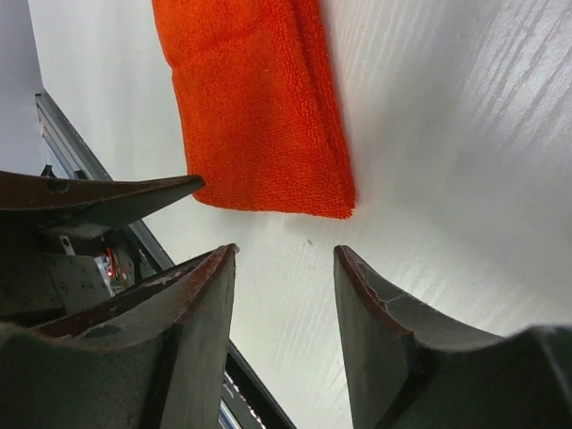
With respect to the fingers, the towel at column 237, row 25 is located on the left.
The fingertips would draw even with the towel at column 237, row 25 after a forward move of 11 centimetres.
